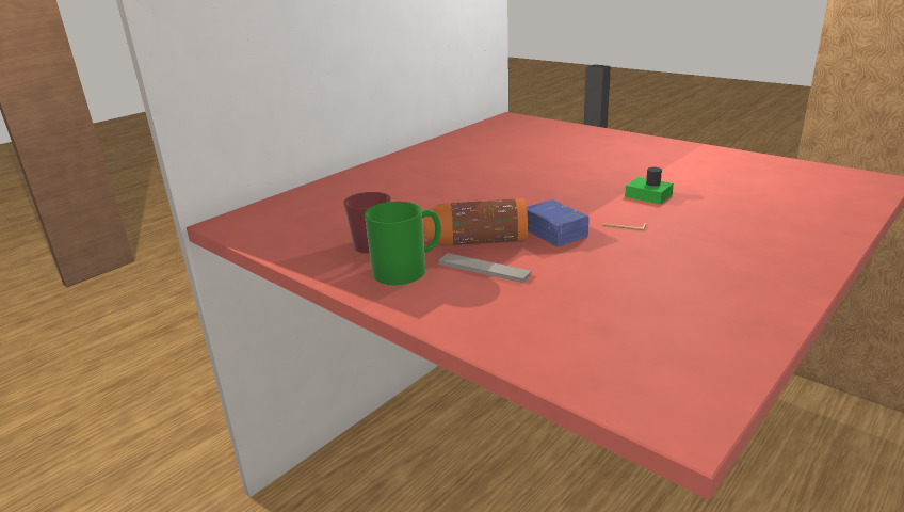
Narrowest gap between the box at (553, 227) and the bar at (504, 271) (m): 0.10 m
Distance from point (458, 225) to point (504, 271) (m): 0.12 m
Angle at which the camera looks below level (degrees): 27°
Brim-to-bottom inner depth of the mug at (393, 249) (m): 0.10 m
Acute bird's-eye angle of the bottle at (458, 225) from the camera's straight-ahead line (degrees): 89°
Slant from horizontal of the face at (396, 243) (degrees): 90°
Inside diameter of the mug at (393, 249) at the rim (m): 0.08 m
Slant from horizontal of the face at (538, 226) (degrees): 90°
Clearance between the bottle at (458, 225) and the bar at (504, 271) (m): 0.02 m
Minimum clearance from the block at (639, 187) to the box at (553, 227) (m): 0.17 m
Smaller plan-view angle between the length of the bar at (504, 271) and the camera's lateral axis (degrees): 30°
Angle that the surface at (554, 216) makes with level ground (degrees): 0°
